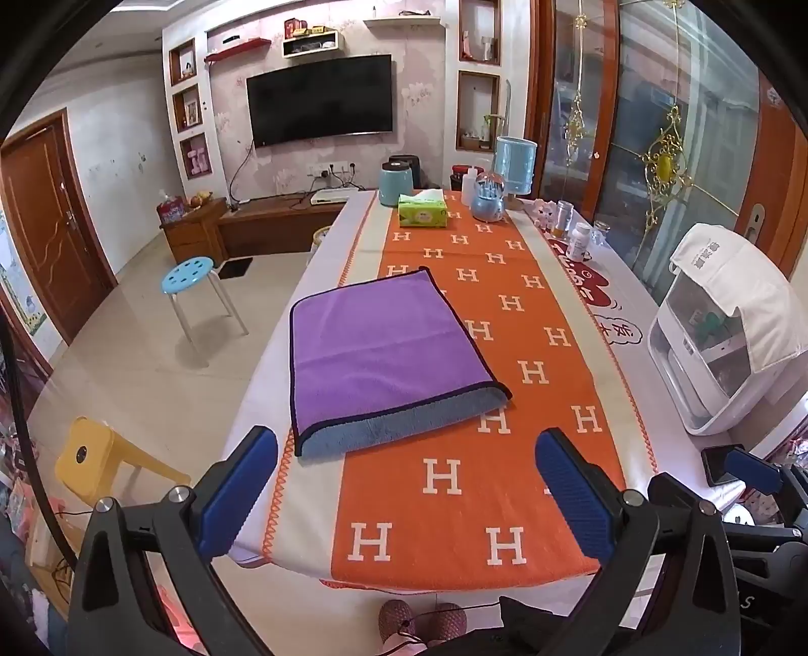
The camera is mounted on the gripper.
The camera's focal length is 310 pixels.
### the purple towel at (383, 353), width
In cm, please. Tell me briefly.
30.4 centimeters, roughly.

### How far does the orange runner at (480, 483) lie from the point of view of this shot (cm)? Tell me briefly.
Roughly 34.2 centimeters.

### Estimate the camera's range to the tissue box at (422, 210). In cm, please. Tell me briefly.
About 80.1 centimeters from the camera.

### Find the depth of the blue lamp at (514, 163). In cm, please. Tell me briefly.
It's 84.7 centimeters away.

